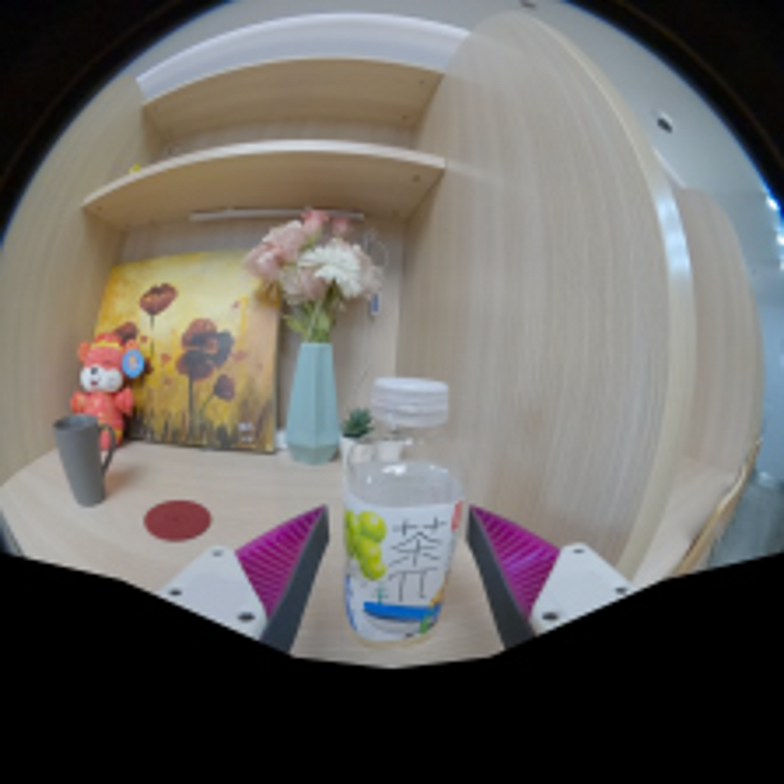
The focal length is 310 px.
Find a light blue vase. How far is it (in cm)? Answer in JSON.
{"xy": [313, 425], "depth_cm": 47.0}
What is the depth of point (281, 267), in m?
0.443
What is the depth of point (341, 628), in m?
0.168
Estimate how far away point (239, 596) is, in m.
0.069
